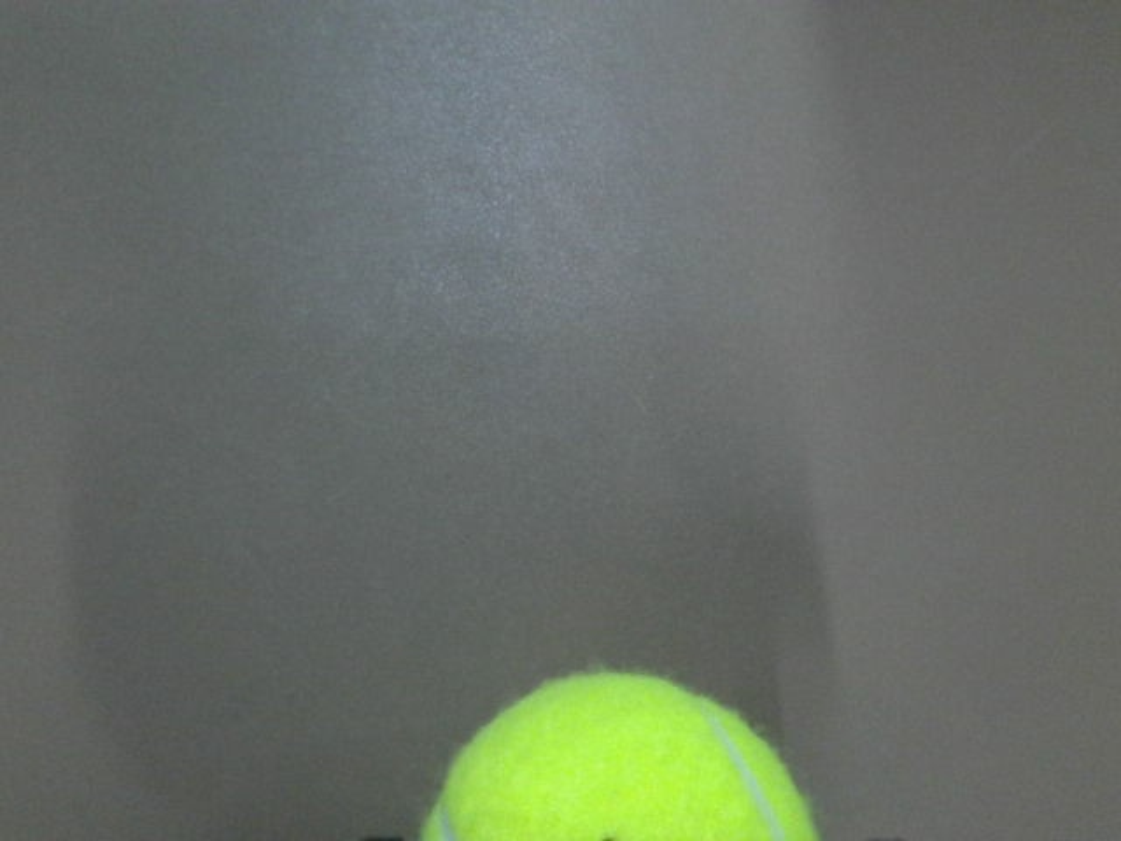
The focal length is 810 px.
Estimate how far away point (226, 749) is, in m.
0.166
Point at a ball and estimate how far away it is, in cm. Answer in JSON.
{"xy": [605, 754], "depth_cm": 12.2}
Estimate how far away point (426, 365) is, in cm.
18.4
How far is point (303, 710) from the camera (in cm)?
16.9
